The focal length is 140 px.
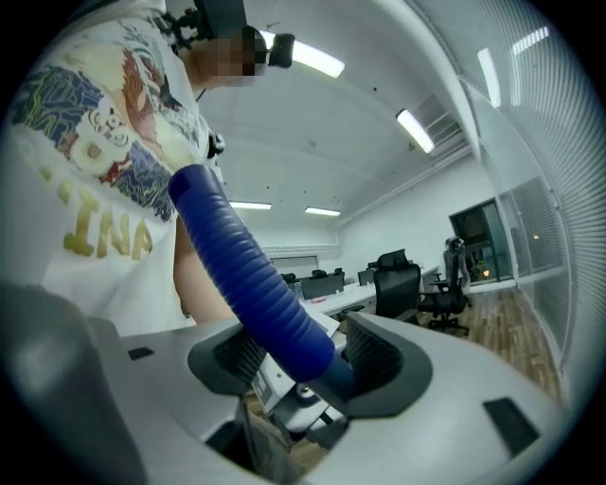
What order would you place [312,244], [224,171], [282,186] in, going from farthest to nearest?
1. [312,244]
2. [282,186]
3. [224,171]

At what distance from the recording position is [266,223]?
463.8cm

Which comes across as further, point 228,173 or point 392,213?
point 392,213

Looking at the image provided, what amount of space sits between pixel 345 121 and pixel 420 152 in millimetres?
2046

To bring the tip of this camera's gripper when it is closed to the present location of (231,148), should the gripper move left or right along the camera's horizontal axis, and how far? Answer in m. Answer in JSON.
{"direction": "left", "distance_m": 1.492}

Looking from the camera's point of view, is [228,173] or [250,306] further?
[228,173]

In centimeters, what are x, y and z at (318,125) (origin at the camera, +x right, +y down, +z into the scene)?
(23.7, -211.9, 216.3)

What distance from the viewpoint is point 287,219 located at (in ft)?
16.345

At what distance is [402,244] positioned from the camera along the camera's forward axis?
3.565 metres

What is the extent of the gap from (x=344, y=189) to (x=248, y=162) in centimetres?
267.2

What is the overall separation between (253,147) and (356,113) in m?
2.048

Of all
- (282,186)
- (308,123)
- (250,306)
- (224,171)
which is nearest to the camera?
(250,306)

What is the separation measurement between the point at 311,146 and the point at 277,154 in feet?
2.372

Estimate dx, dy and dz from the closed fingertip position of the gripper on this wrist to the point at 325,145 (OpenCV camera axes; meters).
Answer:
(0.410, -2.037, 2.477)

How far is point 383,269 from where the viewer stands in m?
1.361

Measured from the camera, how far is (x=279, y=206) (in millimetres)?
4610

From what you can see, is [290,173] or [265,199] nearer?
[290,173]

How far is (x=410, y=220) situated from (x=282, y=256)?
3.994m

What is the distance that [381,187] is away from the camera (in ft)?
12.502

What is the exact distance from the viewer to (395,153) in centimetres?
266.4

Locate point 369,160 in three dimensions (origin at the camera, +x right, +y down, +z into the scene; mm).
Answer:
(1506, -1923, 2927)

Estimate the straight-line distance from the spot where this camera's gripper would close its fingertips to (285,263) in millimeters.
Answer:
4766

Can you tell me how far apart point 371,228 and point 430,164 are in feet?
8.526

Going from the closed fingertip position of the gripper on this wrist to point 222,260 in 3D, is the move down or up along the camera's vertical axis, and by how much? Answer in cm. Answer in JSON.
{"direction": "up", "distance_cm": 4.2}

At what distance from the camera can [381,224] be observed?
4222mm

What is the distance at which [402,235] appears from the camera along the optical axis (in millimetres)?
3560

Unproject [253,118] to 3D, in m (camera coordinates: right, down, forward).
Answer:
(-0.893, -2.116, 1.917)
